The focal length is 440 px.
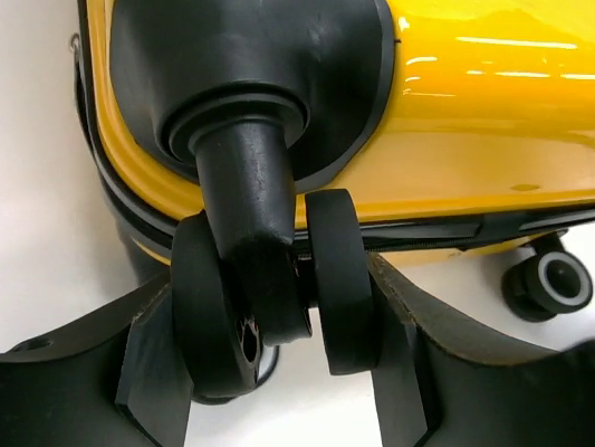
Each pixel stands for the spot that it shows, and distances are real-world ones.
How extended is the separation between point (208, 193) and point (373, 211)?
9.6 cm

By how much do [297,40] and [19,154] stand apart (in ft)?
0.90

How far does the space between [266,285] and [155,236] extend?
72 millimetres

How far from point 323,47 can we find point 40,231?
251mm

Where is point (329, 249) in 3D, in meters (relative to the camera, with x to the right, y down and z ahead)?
(0.008, 0.006, 0.106)

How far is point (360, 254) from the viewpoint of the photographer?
10.6 cm

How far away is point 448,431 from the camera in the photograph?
0.218 feet

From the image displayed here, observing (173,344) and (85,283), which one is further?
(85,283)

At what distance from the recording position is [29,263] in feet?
0.89

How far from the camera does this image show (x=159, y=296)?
10.2cm

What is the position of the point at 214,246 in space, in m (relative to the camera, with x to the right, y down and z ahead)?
(-0.020, 0.005, 0.104)

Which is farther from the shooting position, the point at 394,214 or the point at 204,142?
the point at 394,214

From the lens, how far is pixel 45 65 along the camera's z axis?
33.2 cm

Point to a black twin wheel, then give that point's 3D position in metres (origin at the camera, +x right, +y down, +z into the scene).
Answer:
(337, 274), at (0.010, 0.012, 0.105)

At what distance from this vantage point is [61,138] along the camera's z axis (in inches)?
12.24

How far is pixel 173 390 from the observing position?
0.352ft

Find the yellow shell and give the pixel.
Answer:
(477, 106)

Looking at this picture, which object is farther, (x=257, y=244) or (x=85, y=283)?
(x=85, y=283)

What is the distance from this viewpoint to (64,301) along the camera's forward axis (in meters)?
0.27
